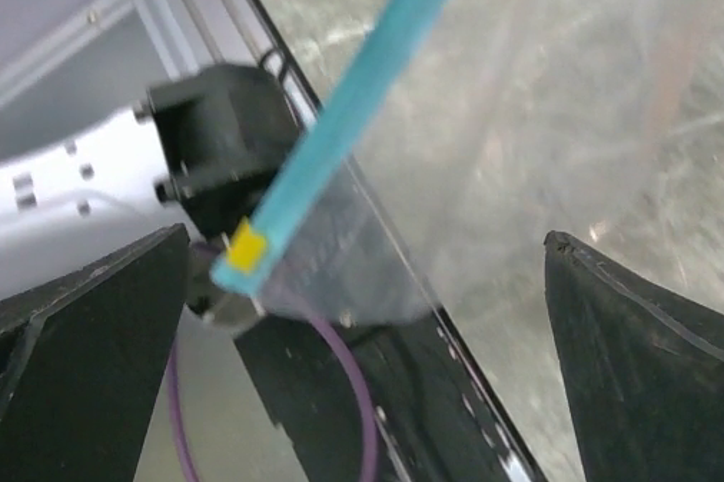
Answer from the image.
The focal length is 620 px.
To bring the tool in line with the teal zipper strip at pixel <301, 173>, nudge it left.
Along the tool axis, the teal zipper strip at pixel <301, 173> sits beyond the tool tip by 4.4 centimetres.
